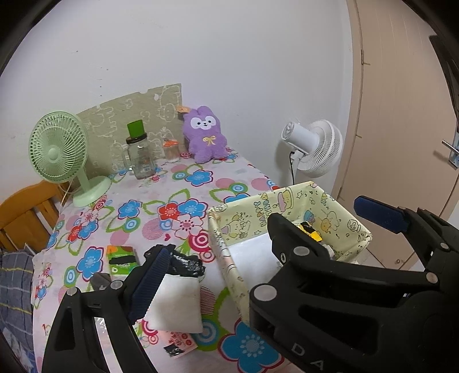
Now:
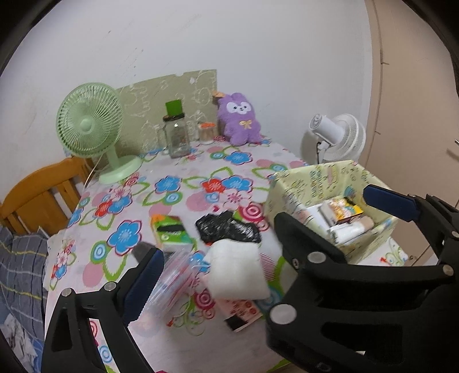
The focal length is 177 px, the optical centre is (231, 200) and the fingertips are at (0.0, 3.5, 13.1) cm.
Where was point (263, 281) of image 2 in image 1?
[199, 316]
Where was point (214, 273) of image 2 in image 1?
[156, 306]
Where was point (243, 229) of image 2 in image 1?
[185, 263]
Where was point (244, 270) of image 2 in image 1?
[182, 305]
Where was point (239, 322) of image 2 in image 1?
[176, 350]
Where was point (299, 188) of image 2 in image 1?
[243, 220]
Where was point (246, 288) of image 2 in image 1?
[183, 321]
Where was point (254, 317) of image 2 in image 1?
[190, 348]
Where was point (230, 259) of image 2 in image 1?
[170, 294]
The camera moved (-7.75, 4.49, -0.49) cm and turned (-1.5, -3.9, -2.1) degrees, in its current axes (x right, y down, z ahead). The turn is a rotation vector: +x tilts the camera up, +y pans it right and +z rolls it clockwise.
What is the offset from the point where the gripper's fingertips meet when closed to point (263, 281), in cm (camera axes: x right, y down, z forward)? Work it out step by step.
Same point in image 1: (199, 316)
Lens distortion: too large to triangulate
Estimated depth ≈ 20.5 cm
Right of the camera ≈ 4.1 cm
Down from the camera ≈ 10.3 cm
Offset = (right, down, depth) − fingertips = (4.1, 10.3, 20.5) − (0.0, 3.5, 13.1) = (4.1, 6.8, 7.4) cm
Between the fingers? no
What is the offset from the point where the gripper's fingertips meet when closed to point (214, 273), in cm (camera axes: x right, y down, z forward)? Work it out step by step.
Same point in image 1: (156, 306)
Lens distortion: too large to triangulate
Estimated depth ≈ 20.1 cm
Right of the camera ≈ -2.1 cm
Down from the camera ≈ 8.9 cm
Offset = (right, down, depth) − fingertips = (-2.1, 8.9, 20.1) − (0.0, 3.5, 13.1) = (-2.1, 5.4, 7.0) cm
Between the fingers? no
